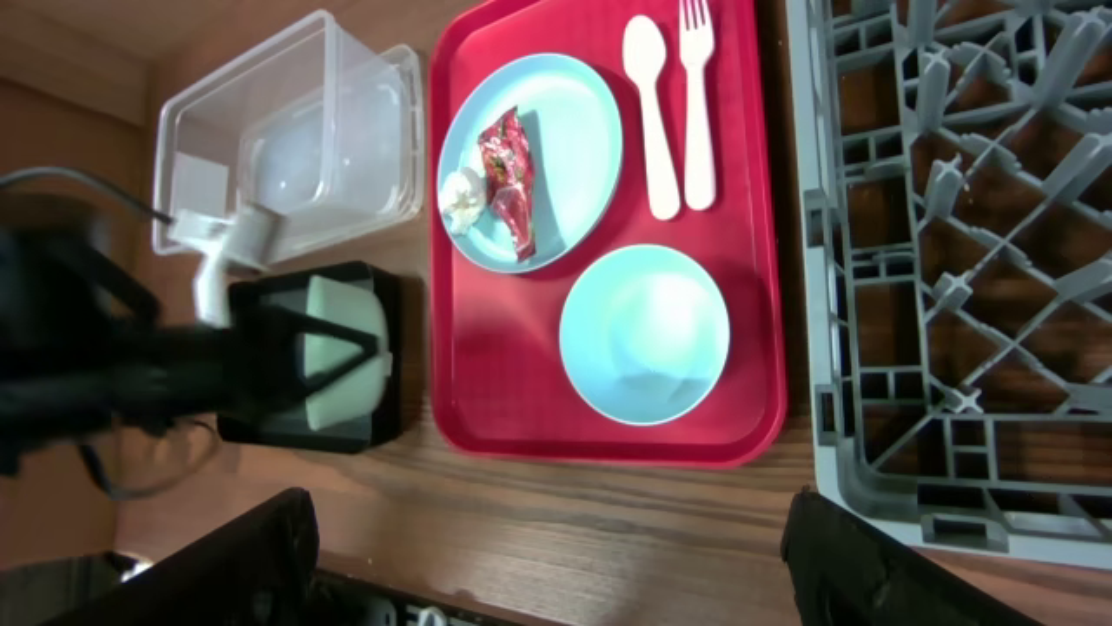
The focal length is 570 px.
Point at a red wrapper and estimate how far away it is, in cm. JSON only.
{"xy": [504, 141], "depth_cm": 48.8}
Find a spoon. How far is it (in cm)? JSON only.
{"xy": [643, 42], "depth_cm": 42.8}
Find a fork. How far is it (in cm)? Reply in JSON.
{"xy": [697, 32], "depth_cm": 40.8}
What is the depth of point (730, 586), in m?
0.374
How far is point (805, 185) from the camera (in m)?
0.278
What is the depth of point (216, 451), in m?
0.712
